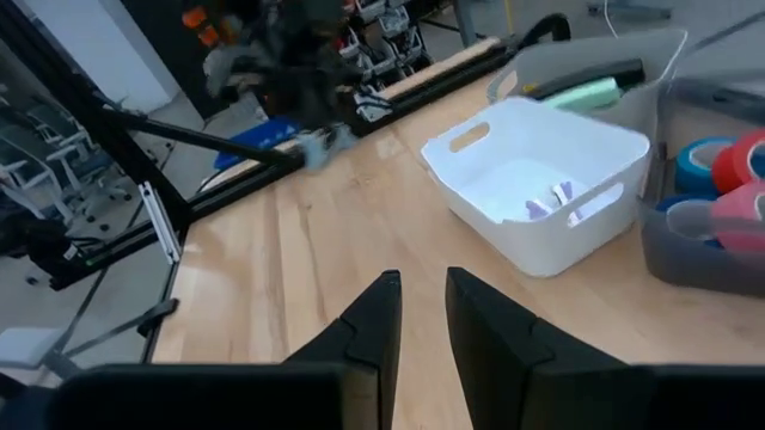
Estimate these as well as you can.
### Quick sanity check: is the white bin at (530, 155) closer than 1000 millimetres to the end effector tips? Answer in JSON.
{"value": true}

